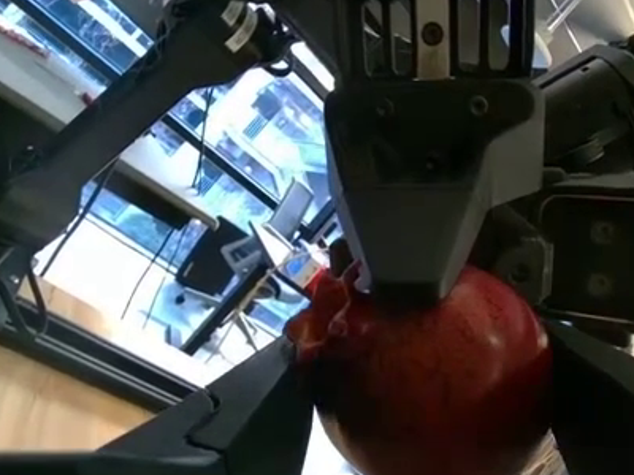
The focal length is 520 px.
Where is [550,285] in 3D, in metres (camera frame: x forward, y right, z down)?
(0.168, 0.081, 0.017)

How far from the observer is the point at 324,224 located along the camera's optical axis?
3658mm

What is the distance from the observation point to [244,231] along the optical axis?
11.391ft

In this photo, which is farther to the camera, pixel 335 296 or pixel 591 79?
pixel 591 79

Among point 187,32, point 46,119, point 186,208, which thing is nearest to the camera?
point 187,32

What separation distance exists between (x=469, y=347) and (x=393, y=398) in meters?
0.01

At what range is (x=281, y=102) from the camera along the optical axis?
137.77 inches

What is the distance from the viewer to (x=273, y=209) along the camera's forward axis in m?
3.63

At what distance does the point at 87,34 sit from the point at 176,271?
4.867 ft

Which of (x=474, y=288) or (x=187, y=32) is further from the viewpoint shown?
(x=187, y=32)

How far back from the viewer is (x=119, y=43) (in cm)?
323.1

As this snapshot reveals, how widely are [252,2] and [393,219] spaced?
363mm

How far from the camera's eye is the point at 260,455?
71 millimetres

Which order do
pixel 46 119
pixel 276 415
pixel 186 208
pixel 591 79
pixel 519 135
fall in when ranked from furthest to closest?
pixel 186 208 → pixel 46 119 → pixel 591 79 → pixel 519 135 → pixel 276 415

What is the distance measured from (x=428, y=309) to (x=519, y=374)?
0.02 metres

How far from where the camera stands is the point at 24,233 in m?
0.53

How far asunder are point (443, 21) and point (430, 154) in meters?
0.04

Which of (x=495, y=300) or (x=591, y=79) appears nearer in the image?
(x=495, y=300)

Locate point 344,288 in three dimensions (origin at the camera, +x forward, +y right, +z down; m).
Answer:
(0.094, 0.005, 0.009)

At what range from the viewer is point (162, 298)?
3.22m

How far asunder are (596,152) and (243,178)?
340.7 cm

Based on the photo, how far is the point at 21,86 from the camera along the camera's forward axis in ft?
2.71

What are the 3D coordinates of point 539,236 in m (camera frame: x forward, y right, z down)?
(0.155, 0.071, 0.000)
